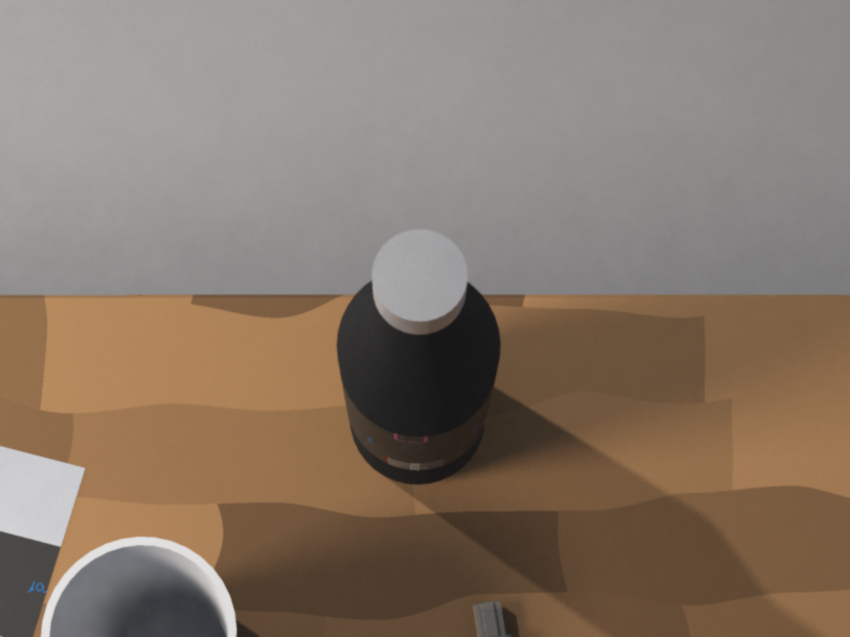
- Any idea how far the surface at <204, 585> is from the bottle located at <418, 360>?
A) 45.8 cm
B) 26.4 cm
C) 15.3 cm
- C) 15.3 cm
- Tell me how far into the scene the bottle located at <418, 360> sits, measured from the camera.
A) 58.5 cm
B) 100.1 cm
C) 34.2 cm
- A) 58.5 cm
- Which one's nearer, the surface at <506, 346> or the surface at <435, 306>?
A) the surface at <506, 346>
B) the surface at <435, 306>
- B) the surface at <435, 306>
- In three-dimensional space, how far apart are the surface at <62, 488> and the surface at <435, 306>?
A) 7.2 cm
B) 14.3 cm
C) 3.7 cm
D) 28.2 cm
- D) 28.2 cm
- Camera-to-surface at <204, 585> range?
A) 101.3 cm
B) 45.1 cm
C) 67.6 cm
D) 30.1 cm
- C) 67.6 cm
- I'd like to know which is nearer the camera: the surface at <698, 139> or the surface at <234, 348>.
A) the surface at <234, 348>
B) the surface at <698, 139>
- A) the surface at <234, 348>
